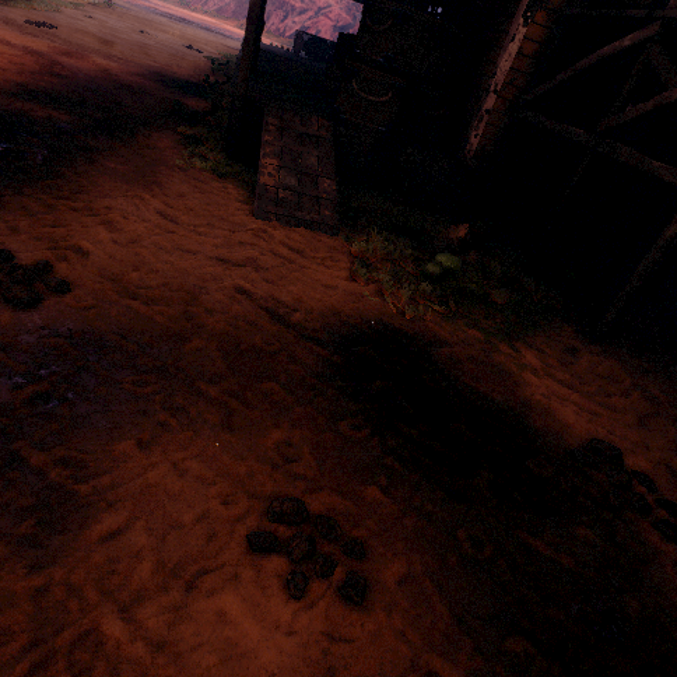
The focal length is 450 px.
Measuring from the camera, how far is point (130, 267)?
382cm

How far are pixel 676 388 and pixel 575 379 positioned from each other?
4.83 ft

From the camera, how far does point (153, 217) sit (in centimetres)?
467

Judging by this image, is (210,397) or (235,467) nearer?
(235,467)

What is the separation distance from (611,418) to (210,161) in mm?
6096

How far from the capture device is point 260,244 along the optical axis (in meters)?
4.91

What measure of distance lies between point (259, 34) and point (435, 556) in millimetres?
9456

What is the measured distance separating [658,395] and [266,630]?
453 centimetres

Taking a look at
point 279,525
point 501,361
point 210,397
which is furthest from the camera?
point 501,361

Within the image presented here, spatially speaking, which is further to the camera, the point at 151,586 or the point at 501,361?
the point at 501,361

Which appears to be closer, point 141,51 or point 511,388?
point 511,388

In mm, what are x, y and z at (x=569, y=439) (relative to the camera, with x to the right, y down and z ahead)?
(1855, 800, 3604)

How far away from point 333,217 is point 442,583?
457 centimetres

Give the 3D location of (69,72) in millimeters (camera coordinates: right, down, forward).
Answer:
(-5374, -5341, 8727)

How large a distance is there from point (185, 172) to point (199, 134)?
2.04 m

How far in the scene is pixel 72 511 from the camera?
214 centimetres

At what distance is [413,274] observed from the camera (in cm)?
539

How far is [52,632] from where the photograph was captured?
70.0 inches

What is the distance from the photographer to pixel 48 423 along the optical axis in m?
2.46

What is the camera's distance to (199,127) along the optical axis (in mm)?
7867

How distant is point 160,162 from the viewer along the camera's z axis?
6088 millimetres

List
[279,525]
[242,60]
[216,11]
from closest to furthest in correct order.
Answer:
[279,525] < [242,60] < [216,11]

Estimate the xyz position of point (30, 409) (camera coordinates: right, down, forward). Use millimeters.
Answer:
(-1682, 376, 2504)
